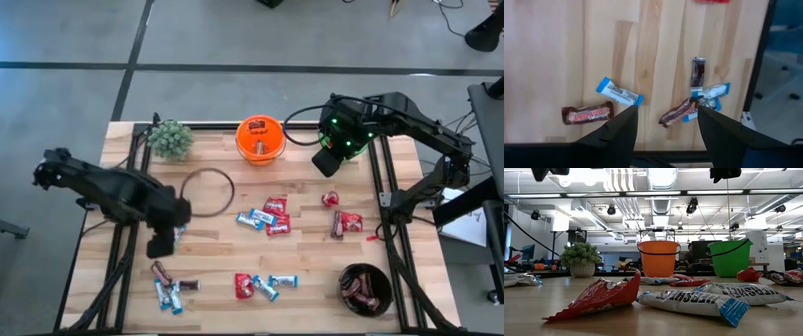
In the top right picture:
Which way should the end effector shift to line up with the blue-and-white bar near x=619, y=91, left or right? Left.
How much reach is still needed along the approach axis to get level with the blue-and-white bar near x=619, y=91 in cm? Roughly 17.6 cm.
